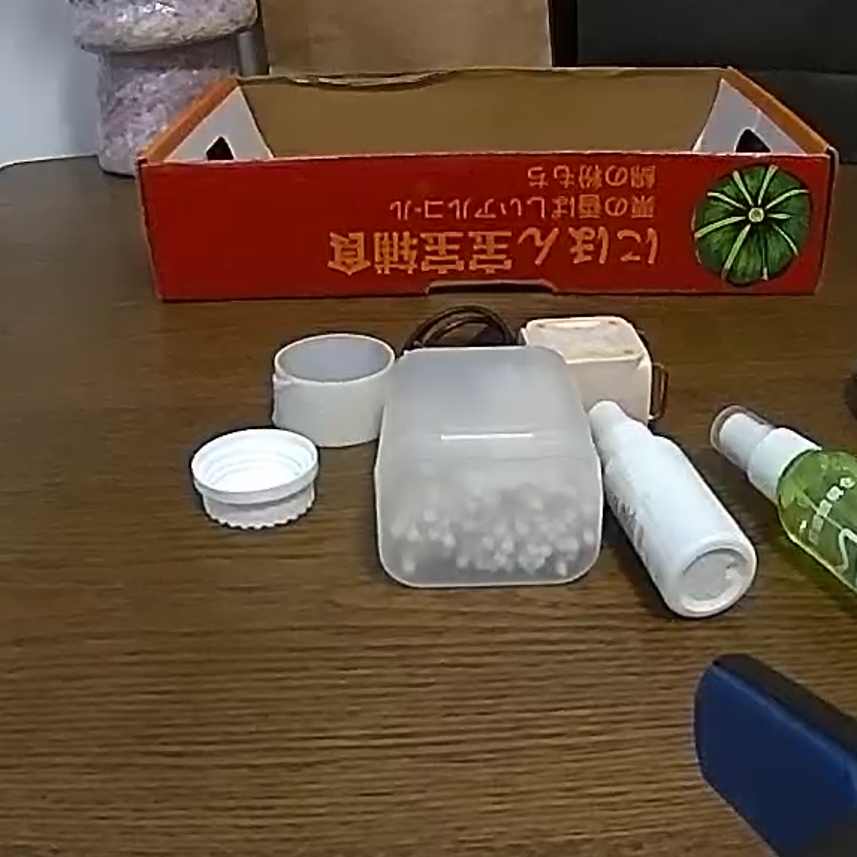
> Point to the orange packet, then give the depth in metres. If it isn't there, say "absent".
absent
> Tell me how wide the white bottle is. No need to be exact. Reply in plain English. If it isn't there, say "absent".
The white bottle: about 0.03m.
